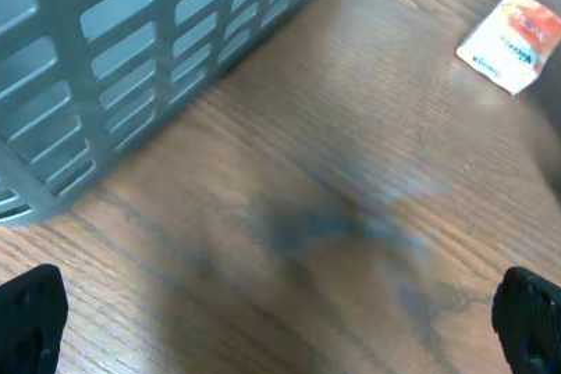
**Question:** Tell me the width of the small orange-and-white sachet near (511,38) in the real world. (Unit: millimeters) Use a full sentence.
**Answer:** The small orange-and-white sachet near (511,38) measures 53 mm across.

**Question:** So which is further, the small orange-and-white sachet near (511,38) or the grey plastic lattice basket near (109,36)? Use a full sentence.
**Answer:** Of the small orange-and-white sachet near (511,38) and the grey plastic lattice basket near (109,36), the one sitting further away is the small orange-and-white sachet.

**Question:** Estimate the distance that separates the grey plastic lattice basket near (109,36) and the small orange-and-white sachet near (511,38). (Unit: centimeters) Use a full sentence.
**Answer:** The grey plastic lattice basket near (109,36) and the small orange-and-white sachet near (511,38) are 28.8 cm apart.

